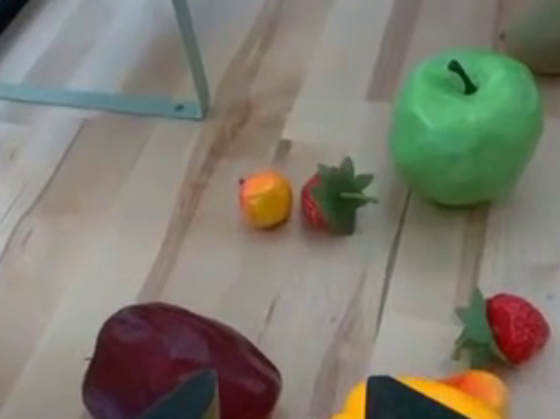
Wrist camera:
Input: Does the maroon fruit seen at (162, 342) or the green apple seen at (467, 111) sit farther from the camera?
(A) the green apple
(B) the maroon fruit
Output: A
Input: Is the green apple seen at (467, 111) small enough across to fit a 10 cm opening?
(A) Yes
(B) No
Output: A
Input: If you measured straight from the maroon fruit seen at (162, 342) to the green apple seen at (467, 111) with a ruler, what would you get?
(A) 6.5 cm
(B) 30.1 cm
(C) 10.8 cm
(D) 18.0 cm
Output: D
